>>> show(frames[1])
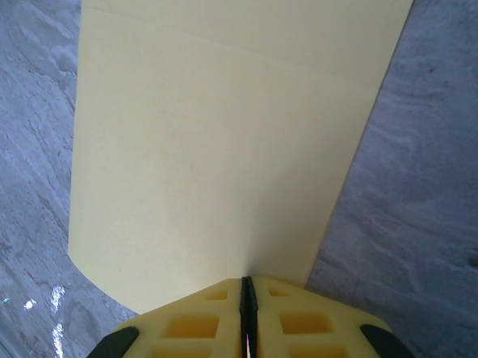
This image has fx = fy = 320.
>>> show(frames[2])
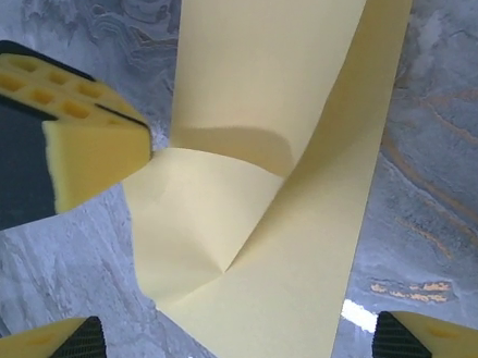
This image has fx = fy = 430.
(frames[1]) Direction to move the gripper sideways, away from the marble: left.
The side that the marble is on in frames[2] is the right.
